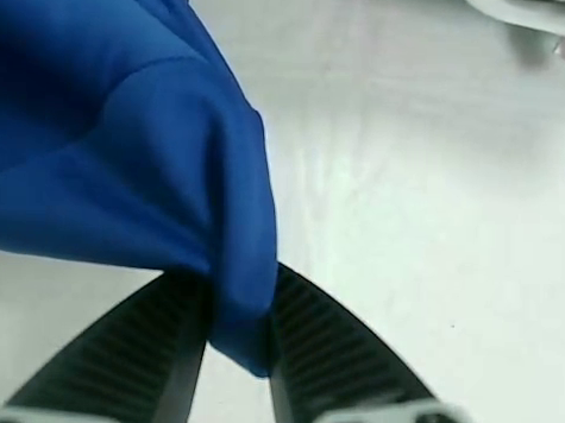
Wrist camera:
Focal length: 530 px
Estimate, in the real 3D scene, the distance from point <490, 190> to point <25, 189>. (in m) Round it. 0.16m
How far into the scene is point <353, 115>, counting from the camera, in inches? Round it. 8in
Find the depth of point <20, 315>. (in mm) 180mm
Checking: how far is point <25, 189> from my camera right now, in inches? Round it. 5in
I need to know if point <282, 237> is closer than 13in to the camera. Yes
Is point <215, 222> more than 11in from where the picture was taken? No
